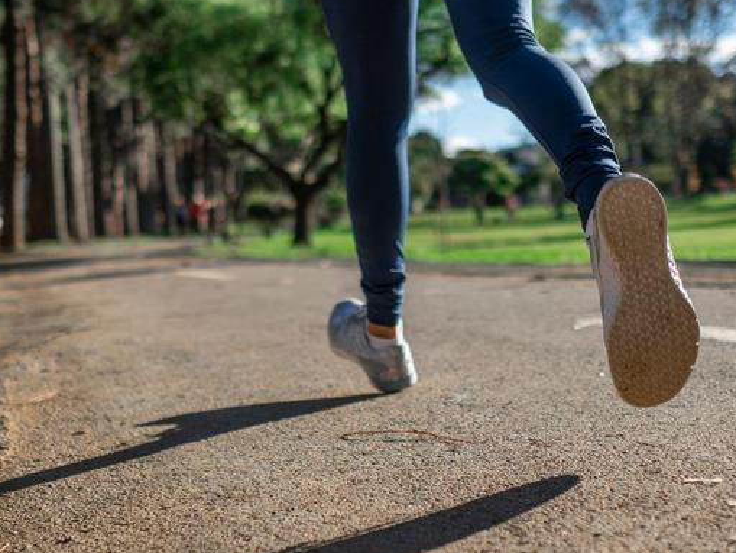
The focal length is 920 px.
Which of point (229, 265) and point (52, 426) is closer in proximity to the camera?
point (52, 426)

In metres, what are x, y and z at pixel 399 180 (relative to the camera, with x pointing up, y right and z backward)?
(0.26, 0.09, -2.53)

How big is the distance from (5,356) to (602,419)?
9.34ft

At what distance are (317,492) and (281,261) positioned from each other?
12.7 metres

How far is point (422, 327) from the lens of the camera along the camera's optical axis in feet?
13.6

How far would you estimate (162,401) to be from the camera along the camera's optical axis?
8.78 ft

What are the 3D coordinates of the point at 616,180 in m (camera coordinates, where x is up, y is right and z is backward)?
(0.17, 0.43, -1.61)

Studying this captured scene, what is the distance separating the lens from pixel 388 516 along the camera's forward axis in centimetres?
151

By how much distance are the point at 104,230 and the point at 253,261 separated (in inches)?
1020

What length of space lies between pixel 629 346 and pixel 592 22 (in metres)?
51.3

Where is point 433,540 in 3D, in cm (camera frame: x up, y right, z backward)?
(-40, 10, -138)

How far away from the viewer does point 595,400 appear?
226 cm

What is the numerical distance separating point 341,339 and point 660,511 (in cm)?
132

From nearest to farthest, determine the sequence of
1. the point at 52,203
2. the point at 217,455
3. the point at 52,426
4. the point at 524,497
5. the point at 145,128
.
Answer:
the point at 524,497 < the point at 217,455 < the point at 52,426 < the point at 52,203 < the point at 145,128

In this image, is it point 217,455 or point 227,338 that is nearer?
point 217,455

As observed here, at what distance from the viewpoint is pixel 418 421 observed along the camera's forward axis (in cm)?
216

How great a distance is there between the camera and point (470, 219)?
55270mm

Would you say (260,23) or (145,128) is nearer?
(260,23)

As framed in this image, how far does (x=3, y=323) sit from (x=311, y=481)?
4595 millimetres

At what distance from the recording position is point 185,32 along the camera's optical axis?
2432cm

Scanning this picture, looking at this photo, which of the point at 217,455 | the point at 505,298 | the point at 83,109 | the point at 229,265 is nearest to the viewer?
the point at 217,455

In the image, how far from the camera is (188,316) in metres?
5.41

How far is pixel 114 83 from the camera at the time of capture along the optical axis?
33.5 m
